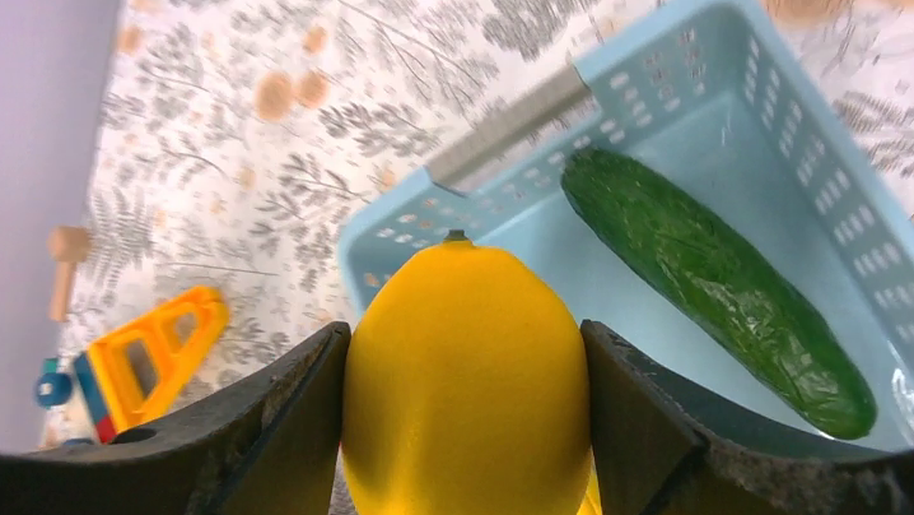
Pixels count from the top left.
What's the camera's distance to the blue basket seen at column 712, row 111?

About 27.7 cm.

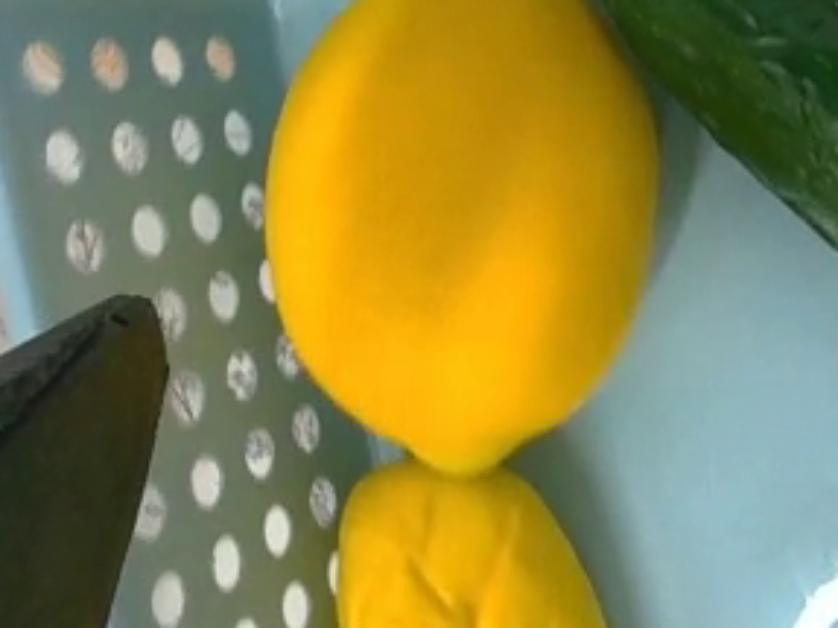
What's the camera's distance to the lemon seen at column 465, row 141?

About 19.5 cm.

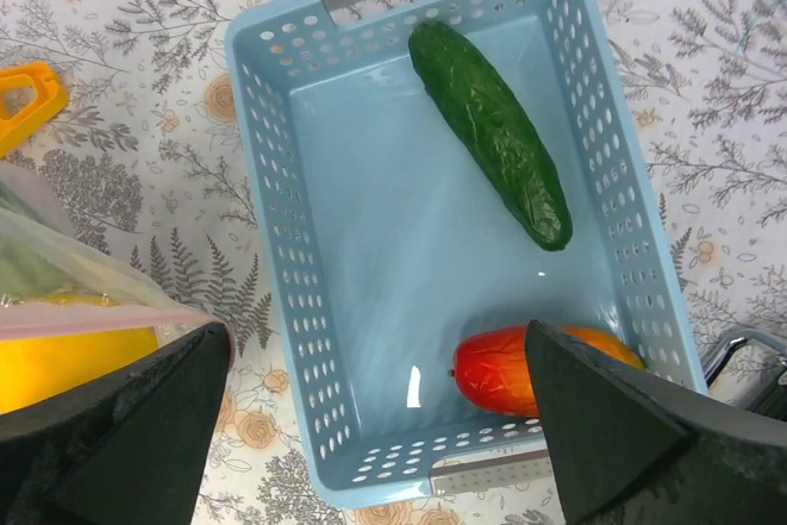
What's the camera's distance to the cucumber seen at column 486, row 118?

About 32.0 cm.

